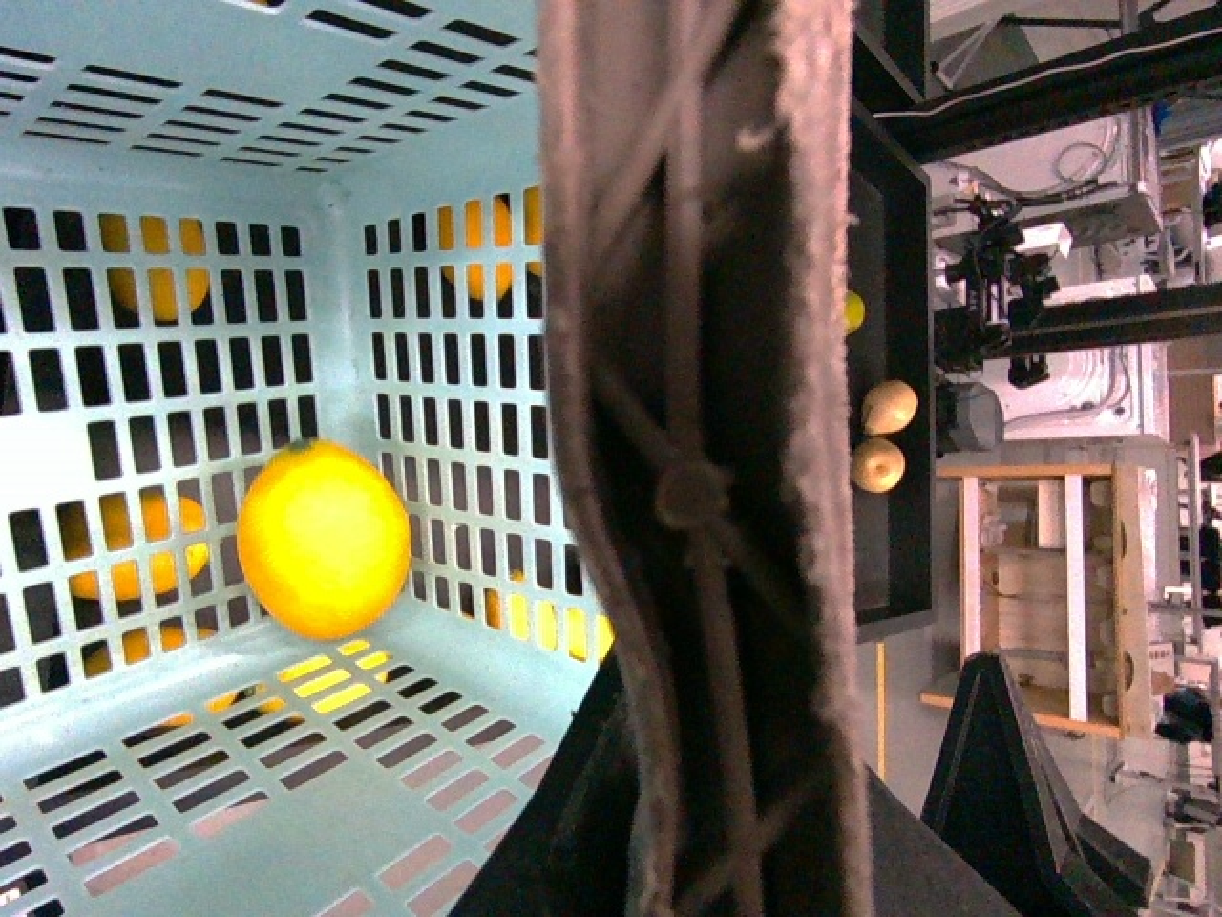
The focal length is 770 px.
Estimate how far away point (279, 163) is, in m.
0.295
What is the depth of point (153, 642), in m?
0.305
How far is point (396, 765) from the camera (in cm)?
26.6
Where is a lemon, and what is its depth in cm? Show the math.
Position in the image: (325, 530)
Edges: (258, 476), (389, 607)
Apparent size = sqrt((389 - 258)**2 + (607 - 476)**2) = 185 px
Real size ~ 7.8 cm
Distance from the camera = focal length * real size / apparent size = 770 * 7.8 / 185 = 32.5 cm
